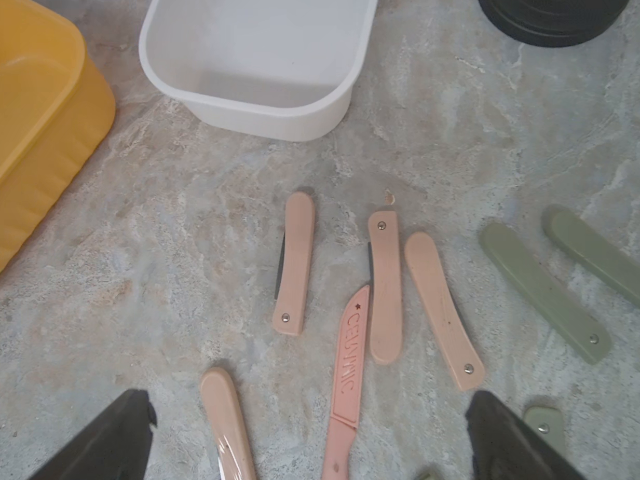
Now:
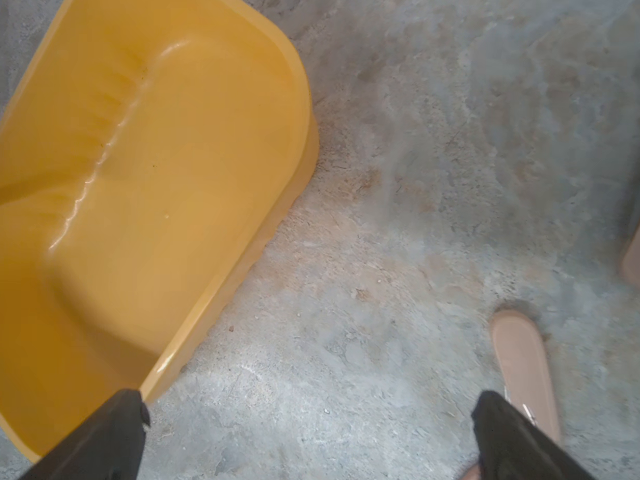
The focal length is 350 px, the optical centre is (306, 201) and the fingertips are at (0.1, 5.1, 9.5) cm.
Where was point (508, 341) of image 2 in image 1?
[210, 392]
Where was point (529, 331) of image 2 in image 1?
[223, 381]
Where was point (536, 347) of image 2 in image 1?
[228, 392]
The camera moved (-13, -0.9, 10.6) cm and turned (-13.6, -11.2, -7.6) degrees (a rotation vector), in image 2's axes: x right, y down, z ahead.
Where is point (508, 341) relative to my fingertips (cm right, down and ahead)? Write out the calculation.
Same point in image 1: (210, 392)
Lens distortion: small
Corrected for the turn = (210, 392) rotated by (13.6, 11.2, 7.6) degrees = (270, 282)
Disparity in x = 270 - 508 = -238 px
Pixels from centre = 270 - 306 = -36 px
Depth = (focal length × move right - pixels from centre × move ahead) / disparity = (350 × (-13) - (-36) × 10.6) / (-238) = (-4550 - (-381.6)) / (-238) = -4168.4 / (-238) = 17.5 cm
Right of the camera ≈ 10.1 cm
Down from the camera ≈ 6.5 cm
Offset = (right, down, depth) - fingertips = (10.1, 6.5, 17.5) - (0.1, 5.1, 9.5) = (10.0, 1.4, 8.0) cm
Would closing now pinch that exact spot? no
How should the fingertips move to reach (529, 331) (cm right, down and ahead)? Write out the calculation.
Same point in image 1: (223, 381)
Lens distortion: small
Corrected for the turn = (223, 381) rotated by (13.6, 11.2, 7.6) degrees = (282, 276)
Disparity in x = 282 - 529 = -247 px
Pixels from centre = 282 - 306 = -24 px
Depth = (focal length × move right - pixels from centre × move ahead) / disparity = (350 × (-13) - (-24) × 10.6) / (-247) = (-4550 - (-254.4)) / (-247) = -4295.6 / (-247) = 17.4 cm
Right of the camera ≈ 11.1 cm
Down from the camera ≈ 6.0 cm
Offset = (right, down, depth) - fingertips = (11.1, 6.0, 17.4) - (0.1, 5.1, 9.5) = (11.0, 0.9, 7.9) cm
Would closing now pinch that exact spot? no
